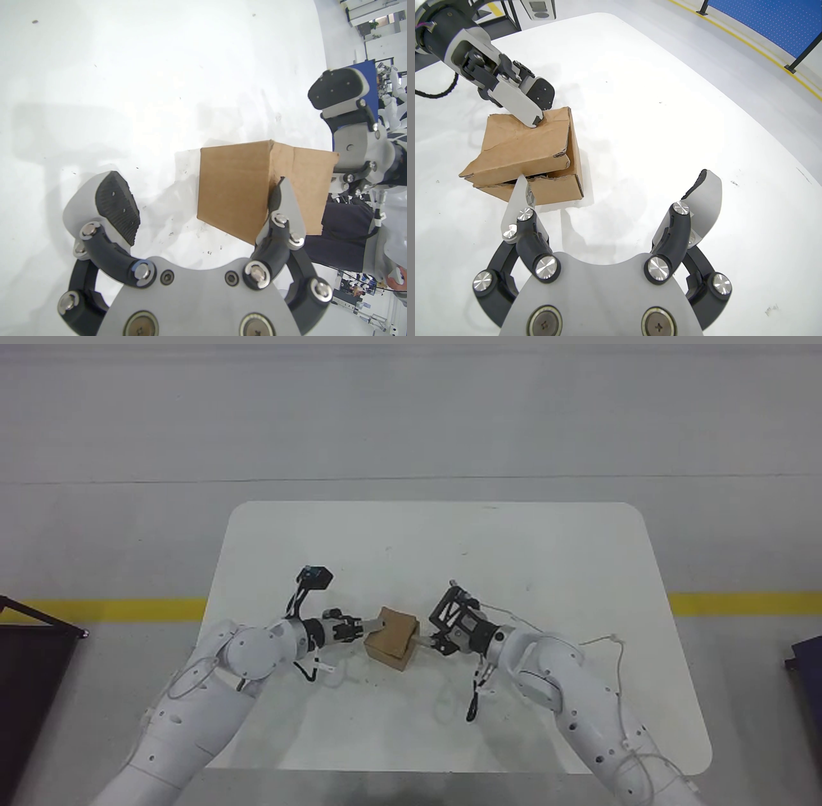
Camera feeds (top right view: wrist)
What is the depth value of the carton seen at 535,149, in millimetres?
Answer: Approximately 127 mm.
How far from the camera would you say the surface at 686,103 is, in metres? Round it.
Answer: Approximately 0.28 m.
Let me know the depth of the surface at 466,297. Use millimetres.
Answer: Approximately 155 mm.
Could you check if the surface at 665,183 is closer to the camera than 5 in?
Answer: Nope.
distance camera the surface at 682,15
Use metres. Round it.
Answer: Approximately 1.87 m.
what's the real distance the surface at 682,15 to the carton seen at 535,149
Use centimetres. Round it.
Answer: Approximately 290 cm.
